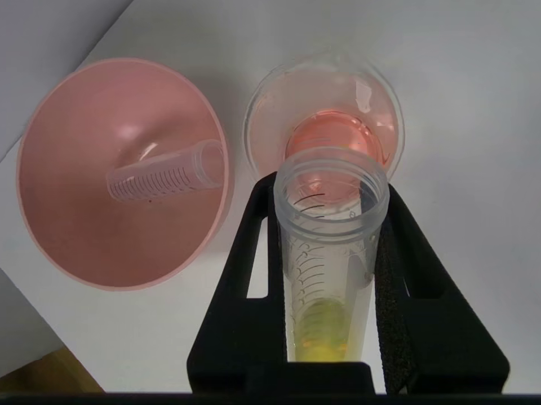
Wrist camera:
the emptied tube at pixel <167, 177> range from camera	0.253 metres.
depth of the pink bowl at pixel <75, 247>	0.264 metres.
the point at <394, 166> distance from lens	0.270 metres.
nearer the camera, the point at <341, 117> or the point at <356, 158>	The point at <356, 158>.
